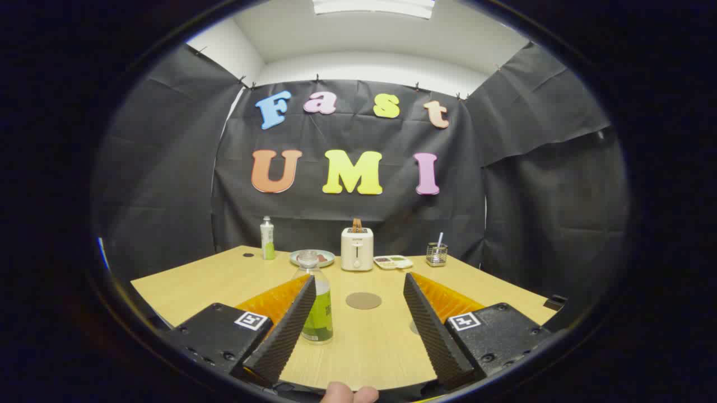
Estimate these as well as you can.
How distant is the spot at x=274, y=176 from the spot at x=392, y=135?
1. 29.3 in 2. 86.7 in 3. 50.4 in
1.
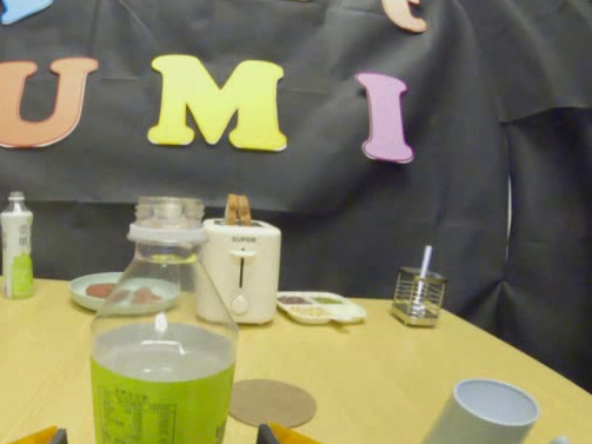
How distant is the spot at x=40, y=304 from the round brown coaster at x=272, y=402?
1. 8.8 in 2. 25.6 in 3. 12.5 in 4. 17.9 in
4.
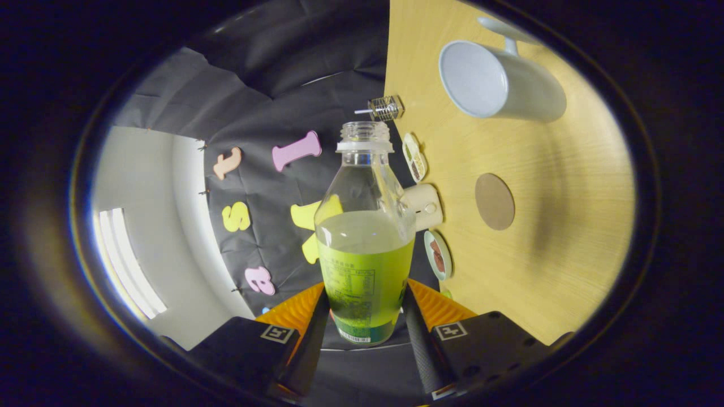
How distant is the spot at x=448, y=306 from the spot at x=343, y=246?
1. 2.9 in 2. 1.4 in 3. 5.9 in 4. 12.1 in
1.
